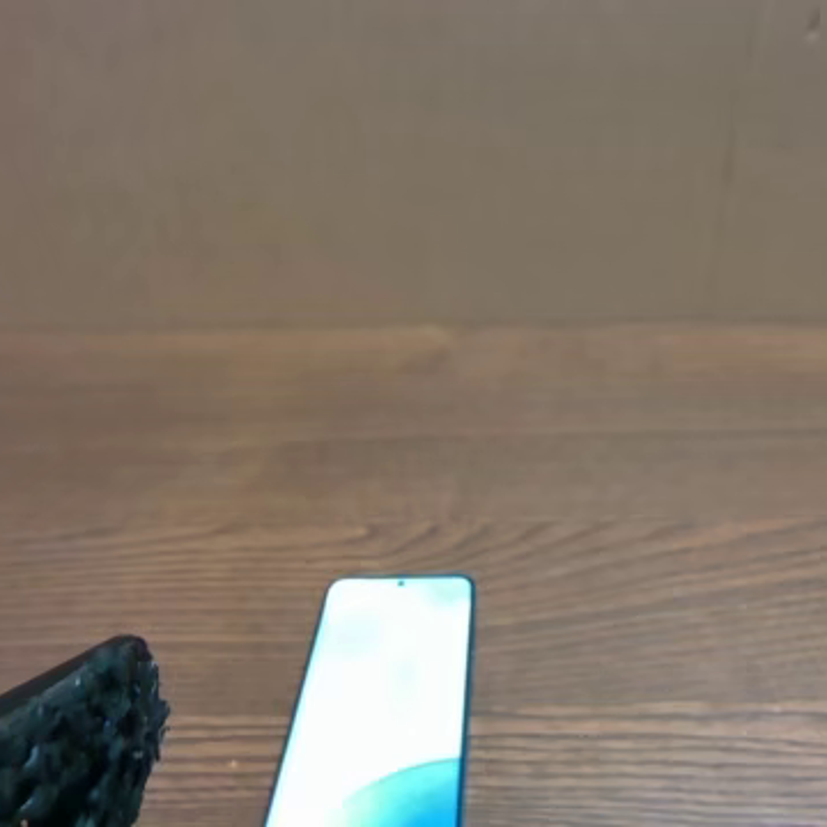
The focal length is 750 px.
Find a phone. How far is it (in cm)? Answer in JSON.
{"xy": [371, 773], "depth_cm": 29.9}
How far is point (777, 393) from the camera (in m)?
0.548
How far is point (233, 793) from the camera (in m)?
0.300
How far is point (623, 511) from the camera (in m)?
0.442
